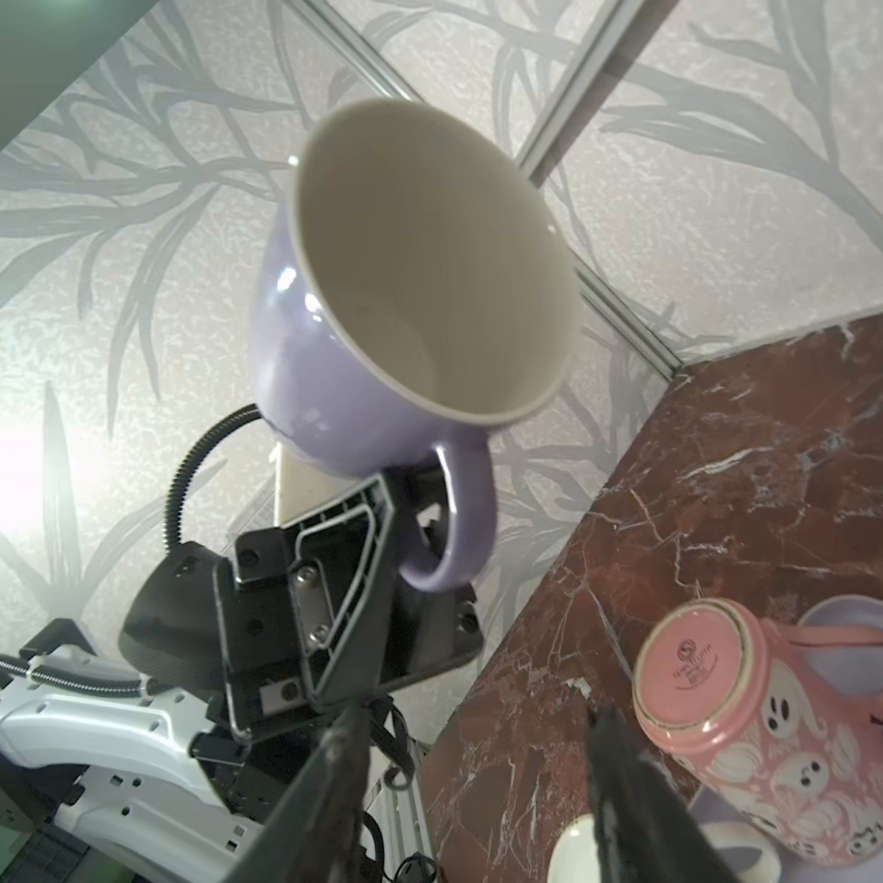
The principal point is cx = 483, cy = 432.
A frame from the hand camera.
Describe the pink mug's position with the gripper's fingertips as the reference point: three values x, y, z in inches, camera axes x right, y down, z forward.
5.7, 3.1, 5.7
